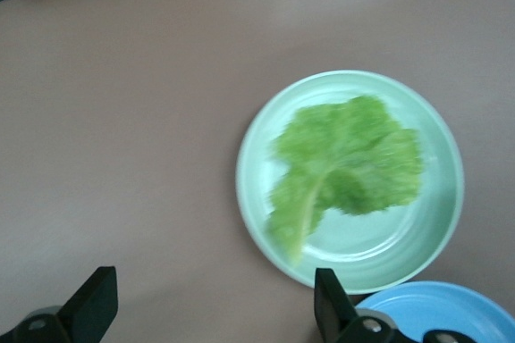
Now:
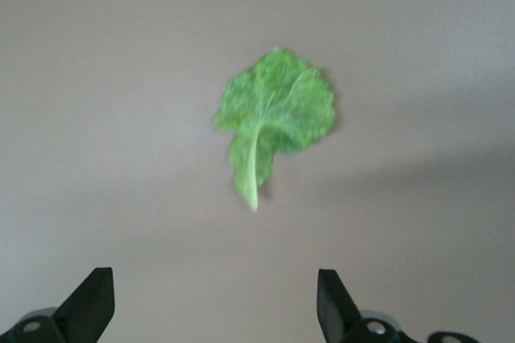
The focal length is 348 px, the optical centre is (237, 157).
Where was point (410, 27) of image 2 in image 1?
[92, 261]
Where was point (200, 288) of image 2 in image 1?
out of view
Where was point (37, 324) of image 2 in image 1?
on the gripper
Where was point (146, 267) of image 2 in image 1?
out of view
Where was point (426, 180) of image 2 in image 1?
out of view
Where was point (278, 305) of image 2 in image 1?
out of view
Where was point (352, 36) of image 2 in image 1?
[33, 270]
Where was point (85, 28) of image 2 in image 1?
out of view
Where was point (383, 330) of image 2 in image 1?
on the gripper
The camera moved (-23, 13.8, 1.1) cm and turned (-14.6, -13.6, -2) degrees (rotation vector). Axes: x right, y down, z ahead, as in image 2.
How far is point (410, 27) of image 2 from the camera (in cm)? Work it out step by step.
Same point in image 1: (92, 261)
Lens distortion: small
Corrected for the turn = (92, 261) rotated by (14.6, 13.6, 2) degrees = (184, 162)
Shift in x = 184 - 410 = -226 px
Pixels from centre = 184 - 237 = -53 px
Depth = (focal length * move right - pixels from centre * move ahead) / shift = (348 * (-23) - (-53) * 1.1) / (-226) = (-8004 - (-58.3)) / (-226) = -7945.7 / (-226) = 35.2 cm
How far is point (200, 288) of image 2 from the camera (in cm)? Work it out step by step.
Same point in image 1: out of view, so can't triangulate
Depth by eye ~ 44.2 cm
